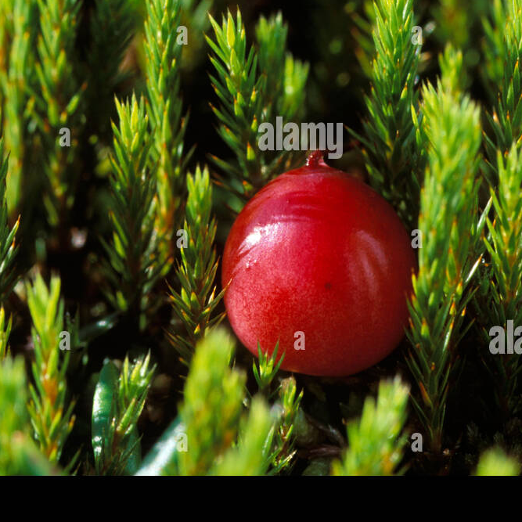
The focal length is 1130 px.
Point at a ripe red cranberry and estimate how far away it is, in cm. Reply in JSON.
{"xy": [318, 272], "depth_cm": 6.9}
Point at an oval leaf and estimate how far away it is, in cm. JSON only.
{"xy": [103, 412], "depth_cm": 7.2}
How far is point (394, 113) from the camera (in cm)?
7.4
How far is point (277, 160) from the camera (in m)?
0.079
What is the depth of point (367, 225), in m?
0.070
